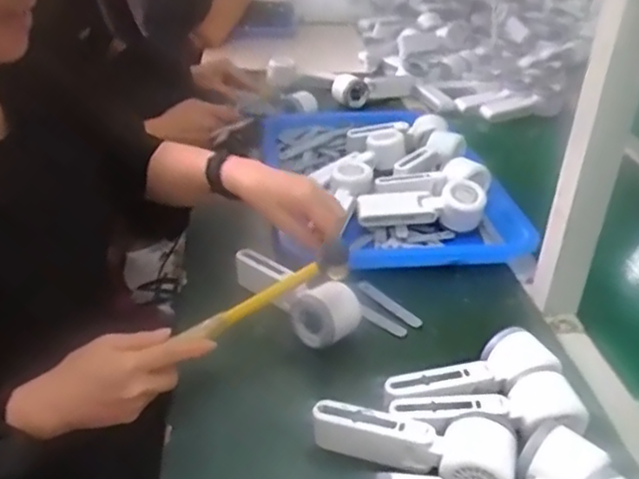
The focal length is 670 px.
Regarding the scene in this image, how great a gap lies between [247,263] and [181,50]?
30.14 inches

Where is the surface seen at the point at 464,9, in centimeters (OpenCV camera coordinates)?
(36.1, -57.6, 167.9)

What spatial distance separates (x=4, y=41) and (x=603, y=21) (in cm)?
62.6

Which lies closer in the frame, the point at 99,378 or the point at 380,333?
the point at 99,378

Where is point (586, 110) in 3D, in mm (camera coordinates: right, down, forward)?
(258, -125, 650)

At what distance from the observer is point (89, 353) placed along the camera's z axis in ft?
1.777

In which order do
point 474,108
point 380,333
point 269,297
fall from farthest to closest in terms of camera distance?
1. point 474,108
2. point 380,333
3. point 269,297

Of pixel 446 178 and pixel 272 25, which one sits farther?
pixel 272 25

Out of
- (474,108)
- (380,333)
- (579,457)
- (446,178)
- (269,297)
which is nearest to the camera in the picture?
(579,457)

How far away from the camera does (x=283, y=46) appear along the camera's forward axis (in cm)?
166.0

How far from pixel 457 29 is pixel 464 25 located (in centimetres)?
4.8

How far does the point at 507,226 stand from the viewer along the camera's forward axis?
35.40 inches

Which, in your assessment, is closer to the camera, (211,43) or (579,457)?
(579,457)

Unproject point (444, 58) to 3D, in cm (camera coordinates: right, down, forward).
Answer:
(26.6, -38.3, 142.1)

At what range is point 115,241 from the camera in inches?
47.13

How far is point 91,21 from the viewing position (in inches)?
43.68

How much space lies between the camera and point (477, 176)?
0.911m

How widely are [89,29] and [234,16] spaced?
17.38 inches

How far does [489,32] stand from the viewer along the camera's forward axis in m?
1.586

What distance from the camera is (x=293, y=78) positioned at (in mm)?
1318

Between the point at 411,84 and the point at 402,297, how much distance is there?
68.0cm

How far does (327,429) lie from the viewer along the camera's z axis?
56.5 cm

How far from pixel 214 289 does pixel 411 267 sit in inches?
11.41
